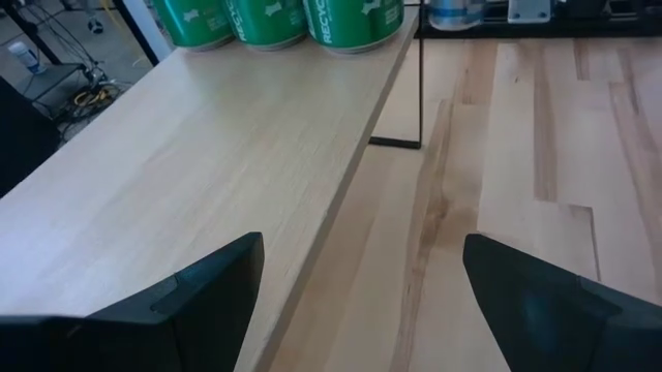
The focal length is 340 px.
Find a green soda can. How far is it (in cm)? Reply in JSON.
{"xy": [267, 20], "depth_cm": 22.6}
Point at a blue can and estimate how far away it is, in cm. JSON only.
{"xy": [456, 14], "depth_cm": 31.0}
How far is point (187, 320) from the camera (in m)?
0.062
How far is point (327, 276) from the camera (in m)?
0.285
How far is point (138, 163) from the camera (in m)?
0.191
